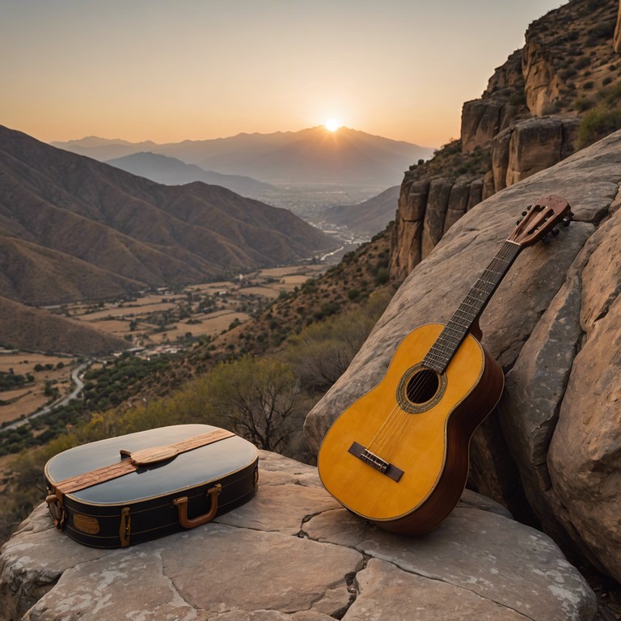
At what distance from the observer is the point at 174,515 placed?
3.77 m

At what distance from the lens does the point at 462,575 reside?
3146 mm

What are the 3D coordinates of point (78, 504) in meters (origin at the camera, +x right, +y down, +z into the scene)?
(-1.64, 1.37, 3.58)

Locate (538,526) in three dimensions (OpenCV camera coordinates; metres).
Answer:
(1.94, 1.84, 4.31)

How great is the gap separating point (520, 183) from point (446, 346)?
3.30m

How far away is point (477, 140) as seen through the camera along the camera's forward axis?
102 ft

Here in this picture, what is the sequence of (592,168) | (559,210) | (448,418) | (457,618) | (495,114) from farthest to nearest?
(495,114)
(592,168)
(559,210)
(448,418)
(457,618)

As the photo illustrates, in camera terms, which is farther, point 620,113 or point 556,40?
point 556,40

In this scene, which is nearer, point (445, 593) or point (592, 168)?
point (445, 593)

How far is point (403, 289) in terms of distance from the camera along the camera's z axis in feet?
21.4

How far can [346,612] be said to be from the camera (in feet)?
9.65

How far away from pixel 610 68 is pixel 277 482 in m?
29.7

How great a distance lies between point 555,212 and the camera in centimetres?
439

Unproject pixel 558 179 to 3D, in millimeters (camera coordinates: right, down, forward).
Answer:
(2714, -1439, 5547)

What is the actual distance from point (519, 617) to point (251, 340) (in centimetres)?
2927

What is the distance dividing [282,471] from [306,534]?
1448 mm

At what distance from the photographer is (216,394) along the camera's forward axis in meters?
13.6

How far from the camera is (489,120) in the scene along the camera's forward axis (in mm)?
30344

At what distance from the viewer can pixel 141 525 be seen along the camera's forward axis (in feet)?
12.0

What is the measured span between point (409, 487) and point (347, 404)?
1.65 metres

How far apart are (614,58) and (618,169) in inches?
1102

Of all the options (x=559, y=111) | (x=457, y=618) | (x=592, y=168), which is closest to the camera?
(x=457, y=618)

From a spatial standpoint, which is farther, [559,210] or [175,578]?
[559,210]
